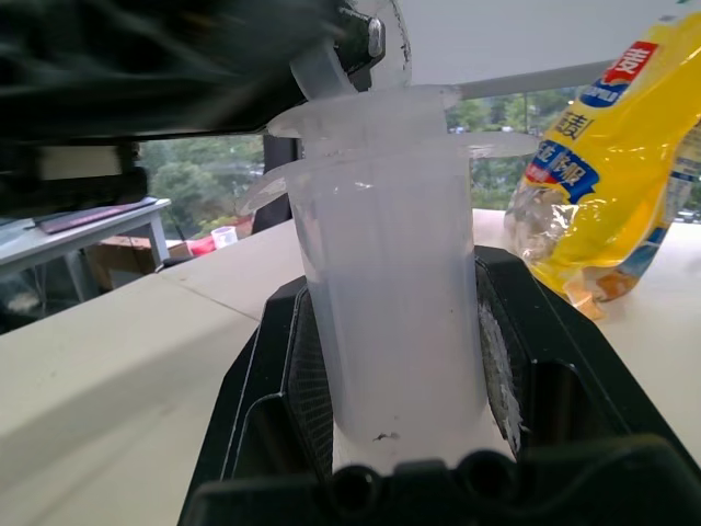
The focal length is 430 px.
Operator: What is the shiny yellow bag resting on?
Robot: A white tabletop
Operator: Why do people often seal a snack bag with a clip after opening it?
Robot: It keeps out air and moisture so the food stays fresh and crisp for longer.
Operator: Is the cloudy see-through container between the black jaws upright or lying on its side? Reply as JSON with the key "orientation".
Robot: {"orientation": "upright"}
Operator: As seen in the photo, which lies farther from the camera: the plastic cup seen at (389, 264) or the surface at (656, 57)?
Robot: The surface at (656, 57).
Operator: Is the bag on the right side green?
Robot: No, it's mostly yellow
